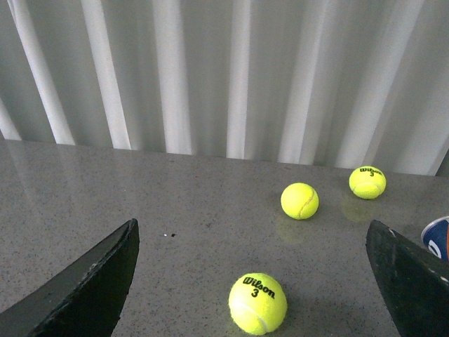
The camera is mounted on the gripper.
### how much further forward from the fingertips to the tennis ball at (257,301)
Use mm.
119 millimeters

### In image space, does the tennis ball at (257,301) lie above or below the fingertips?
Below

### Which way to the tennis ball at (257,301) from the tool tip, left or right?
Right

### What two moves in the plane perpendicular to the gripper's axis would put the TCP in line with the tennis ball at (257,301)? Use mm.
Right 28 millimeters, down 209 millimeters

